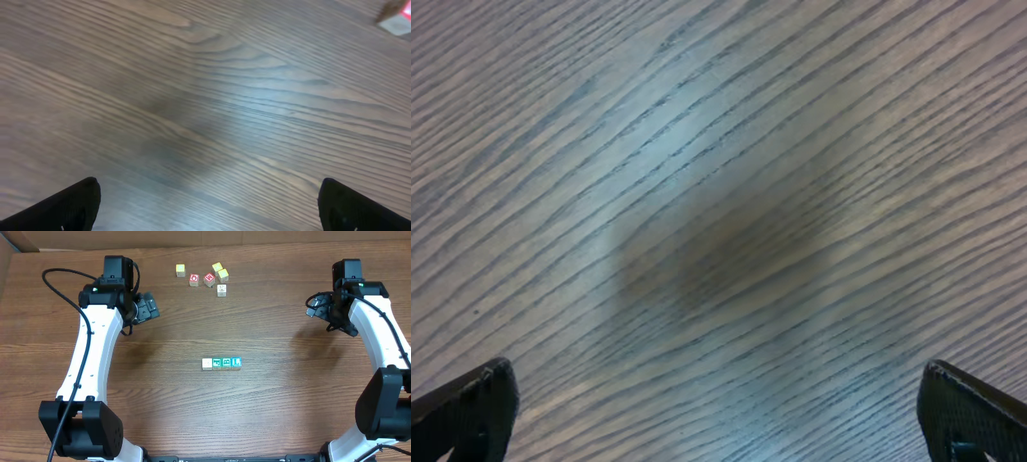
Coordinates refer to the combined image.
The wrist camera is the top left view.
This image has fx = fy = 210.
### Estimate the sideways and vertical offset of the blurred red-faced cube at (x=392, y=23) from the gripper's line of sight. Answer in meters.
Right 0.214 meters and up 0.063 meters.

### What distance along the pointing axis separates the jaws from the blurred red-faced cube at (x=392, y=23) (meters)?
Around 0.190 meters.

